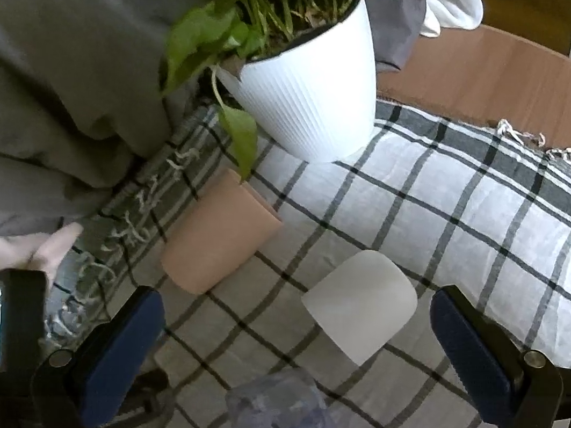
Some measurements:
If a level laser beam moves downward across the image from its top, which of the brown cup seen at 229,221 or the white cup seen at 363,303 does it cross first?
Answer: The brown cup.
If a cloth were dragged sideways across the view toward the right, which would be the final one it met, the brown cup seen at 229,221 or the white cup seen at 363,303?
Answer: The white cup.
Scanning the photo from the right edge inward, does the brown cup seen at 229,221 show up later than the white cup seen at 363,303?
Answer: Yes.
